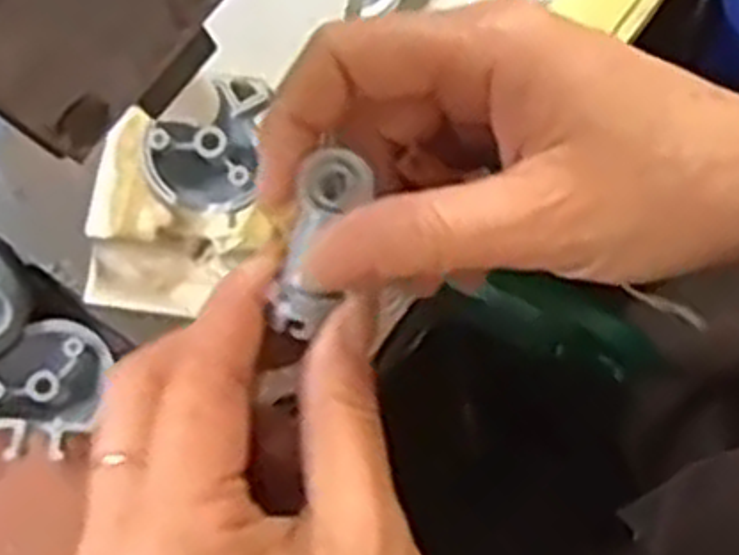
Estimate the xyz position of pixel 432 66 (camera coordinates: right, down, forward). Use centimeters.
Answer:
(1.4, -4.9, 27.4)

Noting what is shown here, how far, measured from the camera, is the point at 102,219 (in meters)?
0.341

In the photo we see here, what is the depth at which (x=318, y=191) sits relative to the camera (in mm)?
286

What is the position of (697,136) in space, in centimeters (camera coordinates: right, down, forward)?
(7.5, -3.2, 26.4)

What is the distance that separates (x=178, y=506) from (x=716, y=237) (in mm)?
128

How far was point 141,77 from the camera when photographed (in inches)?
9.59

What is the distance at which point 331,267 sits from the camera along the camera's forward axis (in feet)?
0.911

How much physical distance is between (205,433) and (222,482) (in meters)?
0.011

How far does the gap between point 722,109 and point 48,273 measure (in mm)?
203

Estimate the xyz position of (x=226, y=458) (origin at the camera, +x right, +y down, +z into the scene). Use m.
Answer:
(-0.028, 0.037, 0.263)

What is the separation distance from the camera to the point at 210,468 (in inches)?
10.18

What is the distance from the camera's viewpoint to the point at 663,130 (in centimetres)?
26.4

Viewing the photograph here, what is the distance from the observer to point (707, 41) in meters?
0.772

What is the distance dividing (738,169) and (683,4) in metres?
0.542

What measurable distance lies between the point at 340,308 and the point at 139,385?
4.6 cm

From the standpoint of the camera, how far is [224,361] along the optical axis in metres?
0.273

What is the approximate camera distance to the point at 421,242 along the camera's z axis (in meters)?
0.271

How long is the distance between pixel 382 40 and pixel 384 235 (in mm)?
45
